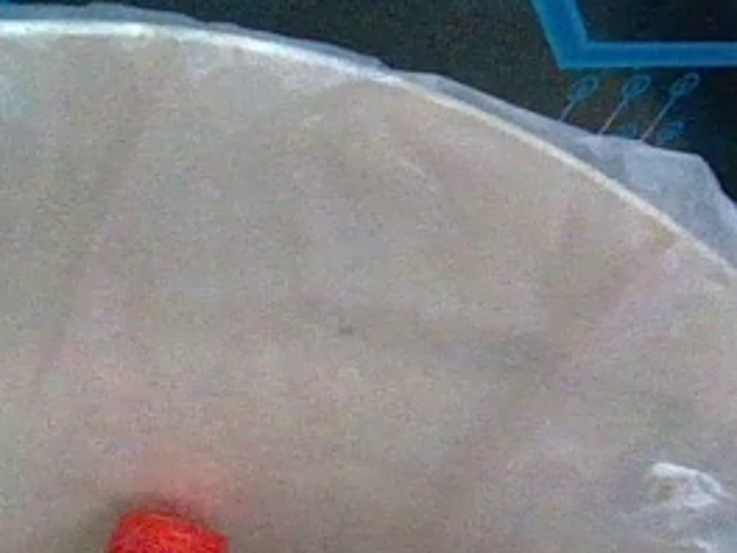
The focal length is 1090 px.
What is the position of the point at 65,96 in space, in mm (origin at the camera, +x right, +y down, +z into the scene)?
(-50, -30, 182)

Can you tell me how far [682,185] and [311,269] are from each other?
3.10 inches

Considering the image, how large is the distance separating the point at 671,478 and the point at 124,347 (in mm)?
120

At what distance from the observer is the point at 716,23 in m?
0.52

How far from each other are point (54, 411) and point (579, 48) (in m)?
0.32

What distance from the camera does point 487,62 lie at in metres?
0.47

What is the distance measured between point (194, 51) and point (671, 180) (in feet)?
0.30

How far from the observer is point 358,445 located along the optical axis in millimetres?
274

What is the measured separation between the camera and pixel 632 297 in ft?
0.69

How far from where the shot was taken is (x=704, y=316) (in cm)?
20.3

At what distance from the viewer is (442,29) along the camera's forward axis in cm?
43.8

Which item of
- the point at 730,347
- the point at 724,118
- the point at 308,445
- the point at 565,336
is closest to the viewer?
the point at 730,347

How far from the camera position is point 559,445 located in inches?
9.54

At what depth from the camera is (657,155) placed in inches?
8.01

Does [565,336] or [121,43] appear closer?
[121,43]

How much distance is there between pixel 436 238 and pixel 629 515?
75mm

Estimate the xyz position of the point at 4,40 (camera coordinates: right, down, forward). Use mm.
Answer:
(-56, -36, 169)

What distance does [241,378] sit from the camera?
10.28 inches

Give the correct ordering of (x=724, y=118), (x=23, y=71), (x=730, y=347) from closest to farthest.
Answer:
(x=23, y=71) → (x=730, y=347) → (x=724, y=118)

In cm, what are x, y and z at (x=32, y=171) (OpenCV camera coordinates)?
(-5.8, -1.9, 19.3)

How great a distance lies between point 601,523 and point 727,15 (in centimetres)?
34.9
